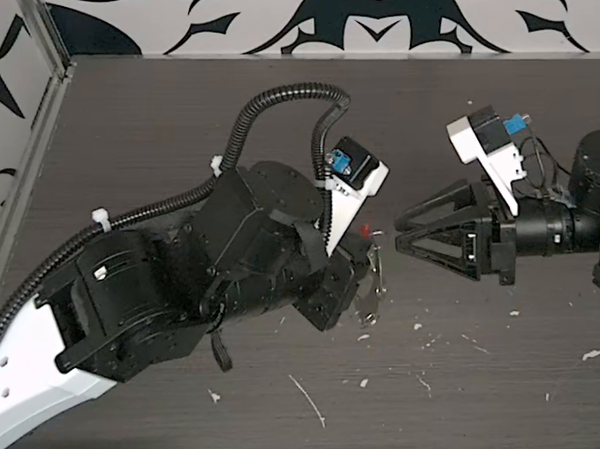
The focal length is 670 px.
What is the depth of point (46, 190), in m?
1.087
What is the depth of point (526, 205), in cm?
59.4
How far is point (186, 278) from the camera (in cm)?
44.1
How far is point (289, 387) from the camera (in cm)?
85.9
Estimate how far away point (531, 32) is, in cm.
124.0
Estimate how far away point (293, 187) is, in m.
0.452
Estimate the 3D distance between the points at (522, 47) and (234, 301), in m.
0.941
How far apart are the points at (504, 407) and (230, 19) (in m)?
0.785
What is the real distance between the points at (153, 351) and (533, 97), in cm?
91.3
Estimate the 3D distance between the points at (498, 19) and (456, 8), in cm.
8.5
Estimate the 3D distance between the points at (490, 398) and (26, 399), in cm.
62.0
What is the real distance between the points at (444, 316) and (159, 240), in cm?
55.3
